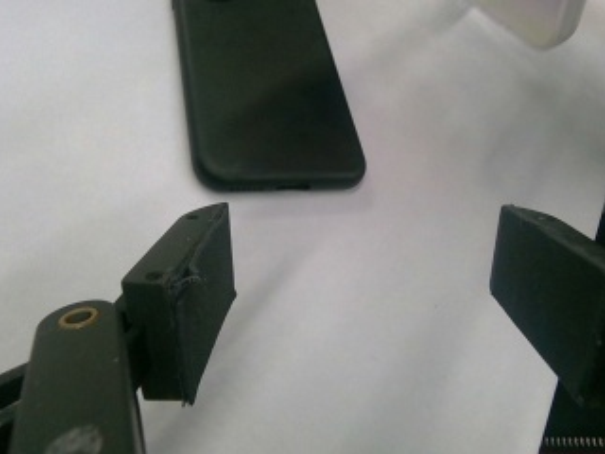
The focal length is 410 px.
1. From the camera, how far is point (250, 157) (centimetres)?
approx. 17.0 centimetres
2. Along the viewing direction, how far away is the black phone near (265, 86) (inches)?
approx. 7.4 inches
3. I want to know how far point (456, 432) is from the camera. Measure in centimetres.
approx. 15.9 centimetres
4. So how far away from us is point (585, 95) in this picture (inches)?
approx. 11.9 inches
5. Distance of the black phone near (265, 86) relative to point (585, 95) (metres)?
approx. 0.263 metres
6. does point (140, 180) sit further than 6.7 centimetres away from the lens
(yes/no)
yes
